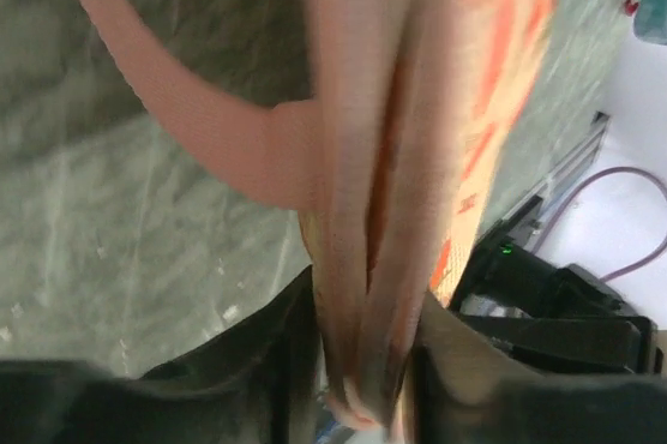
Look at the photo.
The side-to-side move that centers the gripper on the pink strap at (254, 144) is 1.8 centimetres to the left.
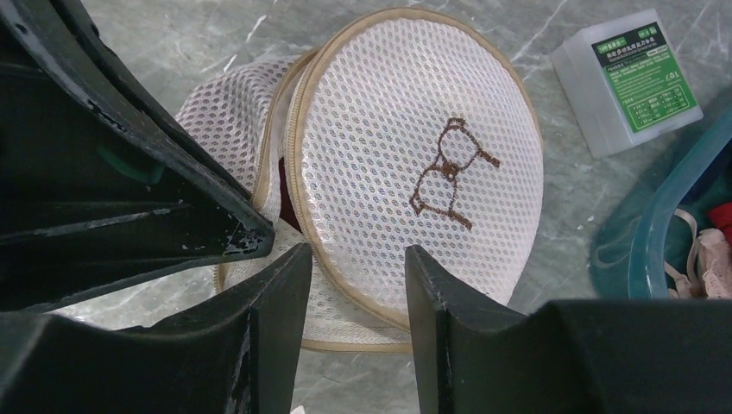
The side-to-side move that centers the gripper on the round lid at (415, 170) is 2.6 centimetres to the right.
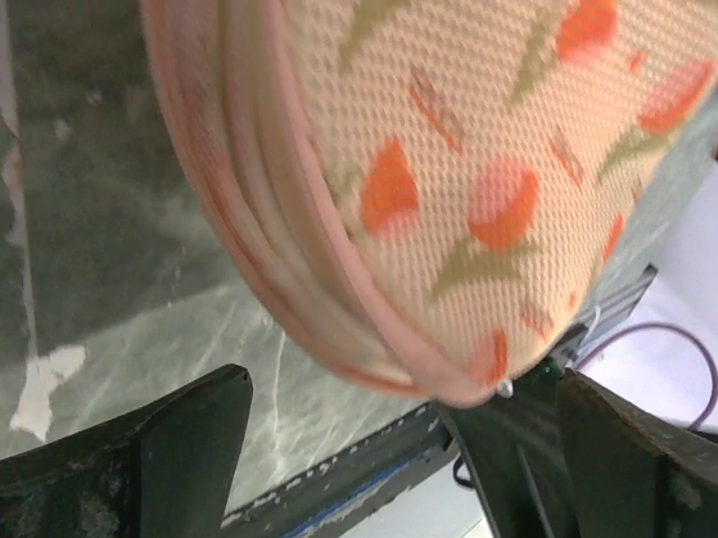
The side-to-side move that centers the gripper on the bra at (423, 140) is 0.6 centimetres to the right.
